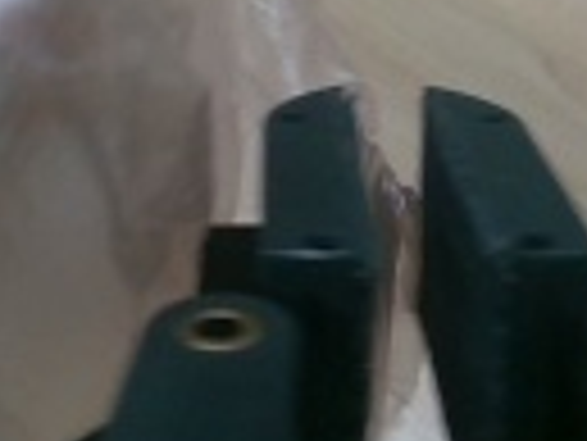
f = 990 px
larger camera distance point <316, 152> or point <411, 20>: point <411, 20>
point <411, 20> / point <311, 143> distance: 17 centimetres
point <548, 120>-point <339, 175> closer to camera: point <339, 175>
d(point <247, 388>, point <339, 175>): 3 centimetres
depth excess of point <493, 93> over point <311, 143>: 15 centimetres
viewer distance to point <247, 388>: 6 centimetres
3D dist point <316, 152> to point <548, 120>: 16 centimetres
